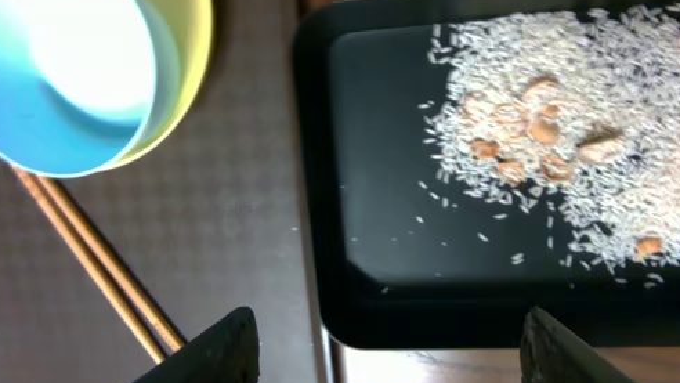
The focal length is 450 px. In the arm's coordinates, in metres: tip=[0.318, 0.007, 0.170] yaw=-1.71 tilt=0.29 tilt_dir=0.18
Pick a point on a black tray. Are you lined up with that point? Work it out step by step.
Black tray: pixel (418, 293)
Where the gripper would land: (413, 197)
Offset right in the image: about 0.004 m
Offset up in the image: about -0.062 m
Image right, in the arm's axes = (cos(yaw), sin(yaw)) = (cos(-1.71), sin(-1.71)) = (-0.139, -0.990)
Image up, in the arm's axes = (-sin(yaw), cos(yaw)) = (0.990, -0.139)
Move = offset right * image right + offset up * image up = 0.004 * (-0.139, -0.990) + (-0.062) * (0.990, -0.139) = (-0.062, 0.005) m
Target = tip + move = (0.318, 0.007) + (-0.062, 0.005) = (0.256, 0.012) m
Length of the move = sqrt((-0.062)^2 + 0.005^2) = 0.062 m
Lined up (within 0.02 m)? 0.062 >= 0.02, so no
